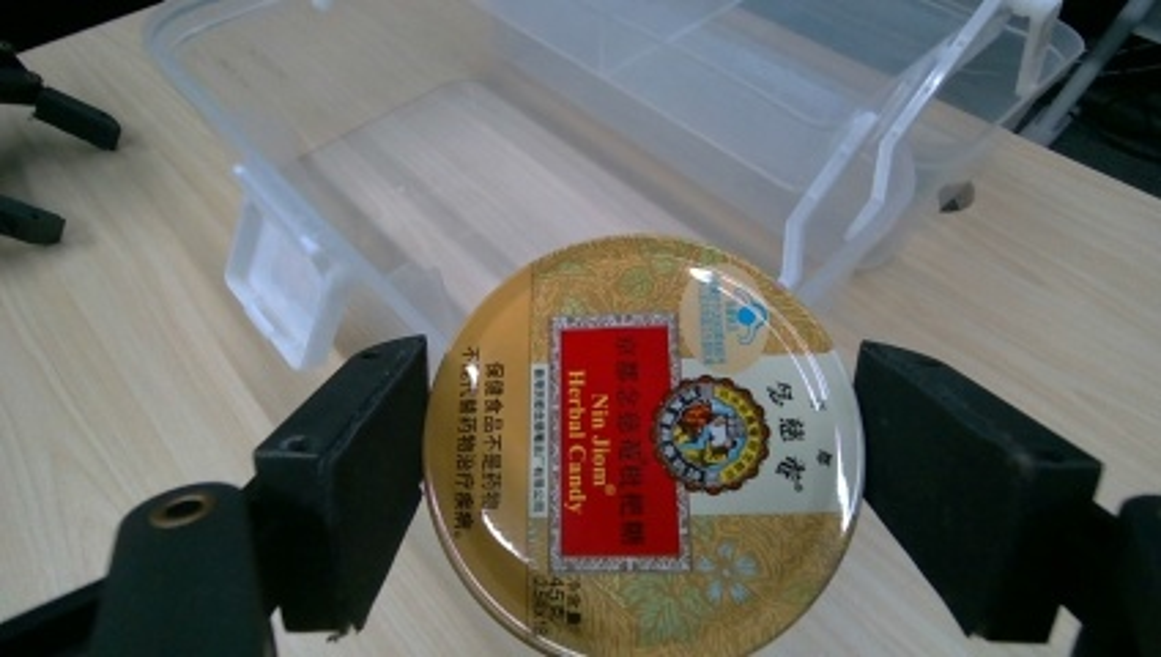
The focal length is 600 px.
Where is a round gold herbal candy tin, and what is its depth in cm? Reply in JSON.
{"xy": [642, 444], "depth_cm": 8.6}
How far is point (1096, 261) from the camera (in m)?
0.33
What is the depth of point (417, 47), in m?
0.44
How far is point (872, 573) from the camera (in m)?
0.24
